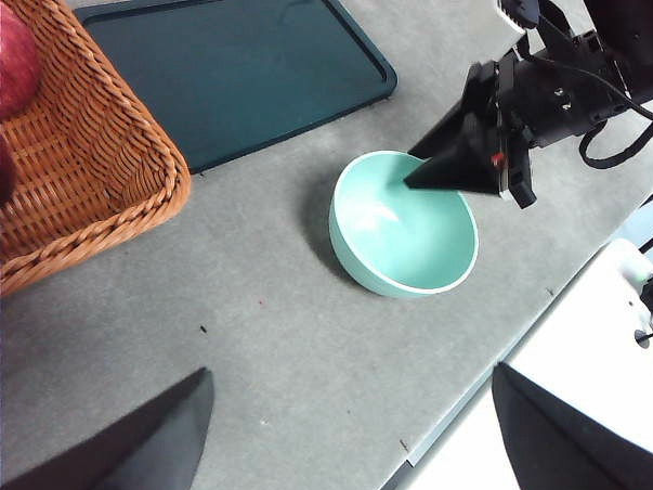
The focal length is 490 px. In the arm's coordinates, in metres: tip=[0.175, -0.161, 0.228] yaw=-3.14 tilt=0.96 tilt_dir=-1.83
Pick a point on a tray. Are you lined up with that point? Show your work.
Tray: pixel (233, 71)
Where the gripper would land if it went straight down: (235, 489)
Offset right in the picture ≈ -0.046 m
Offset up in the picture ≈ 0.327 m
Picture right, in the arm's axes = (cos(yaw), sin(yaw)) = (cos(-3.14), sin(-3.14)) = (-1.000, -0.002)
Picture up, in the arm's axes = (-sin(yaw), cos(yaw)) = (0.002, -1.000)
Move = offset right * picture right + offset up * picture up = -0.046 * (-1.000, -0.002) + 0.327 * (0.002, -1.000) = (0.047, -0.327) m
Goal = tip + move = (0.175, -0.161) + (0.047, -0.327) = (0.222, -0.488) m
Distance to move = sqrt(0.047^2 + (-0.327)^2) = 0.330 m
Lined up (within 0.02 m)? 0.330 >= 0.02, so no
